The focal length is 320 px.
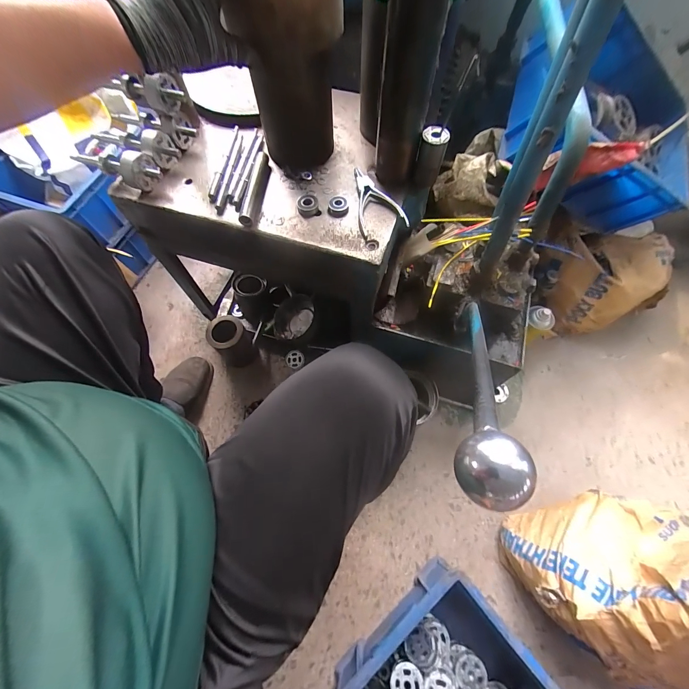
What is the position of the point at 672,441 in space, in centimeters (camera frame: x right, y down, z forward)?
(78.5, 23.1, 76.5)

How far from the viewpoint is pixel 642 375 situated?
2.754 feet

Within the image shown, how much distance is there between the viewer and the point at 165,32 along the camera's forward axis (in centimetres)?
33.6

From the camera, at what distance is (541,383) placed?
829 millimetres

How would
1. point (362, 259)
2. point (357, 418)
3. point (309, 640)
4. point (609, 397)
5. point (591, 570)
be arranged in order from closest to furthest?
point (357, 418) → point (362, 259) → point (591, 570) → point (309, 640) → point (609, 397)

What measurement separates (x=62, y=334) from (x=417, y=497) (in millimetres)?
726

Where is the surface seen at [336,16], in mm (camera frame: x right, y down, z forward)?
(-10, -388, 377)

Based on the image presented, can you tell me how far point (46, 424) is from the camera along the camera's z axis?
10.11 inches

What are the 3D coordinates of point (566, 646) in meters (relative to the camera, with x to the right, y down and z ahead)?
(0.424, 0.578, 0.611)

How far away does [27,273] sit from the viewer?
0.40m

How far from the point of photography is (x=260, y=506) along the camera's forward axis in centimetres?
33.0

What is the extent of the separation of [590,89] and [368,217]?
1.915 feet

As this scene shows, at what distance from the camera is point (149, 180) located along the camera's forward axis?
0.50 meters

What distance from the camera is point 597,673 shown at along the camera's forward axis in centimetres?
58.8

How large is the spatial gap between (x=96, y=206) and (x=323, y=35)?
0.73 m

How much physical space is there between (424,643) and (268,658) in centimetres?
34.6

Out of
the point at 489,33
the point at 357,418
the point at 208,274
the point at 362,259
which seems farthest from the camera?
the point at 208,274

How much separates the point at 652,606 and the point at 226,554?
541 mm

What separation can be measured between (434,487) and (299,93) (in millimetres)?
778

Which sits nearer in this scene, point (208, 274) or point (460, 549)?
point (460, 549)

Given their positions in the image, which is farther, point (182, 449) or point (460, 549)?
point (460, 549)

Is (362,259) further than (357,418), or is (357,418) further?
(362,259)

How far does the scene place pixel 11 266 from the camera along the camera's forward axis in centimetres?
39.5
